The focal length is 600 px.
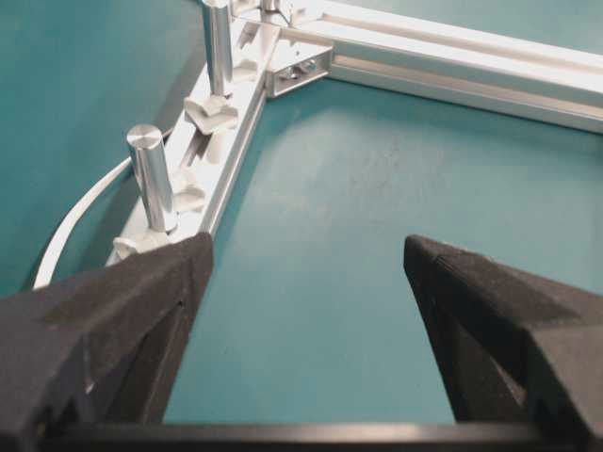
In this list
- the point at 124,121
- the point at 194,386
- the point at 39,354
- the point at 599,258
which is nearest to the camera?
the point at 39,354

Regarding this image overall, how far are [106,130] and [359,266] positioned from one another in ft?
0.49

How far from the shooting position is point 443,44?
1.081 ft

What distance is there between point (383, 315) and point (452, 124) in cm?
12.9

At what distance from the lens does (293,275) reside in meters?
0.27

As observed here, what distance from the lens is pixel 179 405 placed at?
0.23 meters

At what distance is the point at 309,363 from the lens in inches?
9.59

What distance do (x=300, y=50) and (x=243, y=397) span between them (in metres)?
0.19

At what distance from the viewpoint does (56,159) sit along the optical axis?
29.8cm

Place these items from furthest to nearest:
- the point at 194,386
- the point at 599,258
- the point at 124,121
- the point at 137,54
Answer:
the point at 137,54, the point at 124,121, the point at 599,258, the point at 194,386

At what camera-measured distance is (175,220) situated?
0.810 ft

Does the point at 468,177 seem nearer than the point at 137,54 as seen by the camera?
Yes

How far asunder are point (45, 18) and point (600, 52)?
1.137 feet

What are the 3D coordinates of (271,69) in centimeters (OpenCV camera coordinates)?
(-1.0, -8.0, 31.3)

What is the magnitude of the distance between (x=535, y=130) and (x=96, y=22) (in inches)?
10.45

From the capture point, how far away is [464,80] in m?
0.33

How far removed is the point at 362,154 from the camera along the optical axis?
0.31 meters

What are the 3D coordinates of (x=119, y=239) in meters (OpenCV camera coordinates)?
(-0.069, 0.007, 0.240)

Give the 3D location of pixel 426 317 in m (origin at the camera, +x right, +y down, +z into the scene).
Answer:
(0.033, 0.023, 0.147)

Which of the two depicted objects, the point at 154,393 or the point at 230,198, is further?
the point at 230,198

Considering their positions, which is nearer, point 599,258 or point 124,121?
point 599,258

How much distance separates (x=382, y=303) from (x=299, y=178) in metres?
0.08

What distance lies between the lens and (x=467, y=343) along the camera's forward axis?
0.435 feet
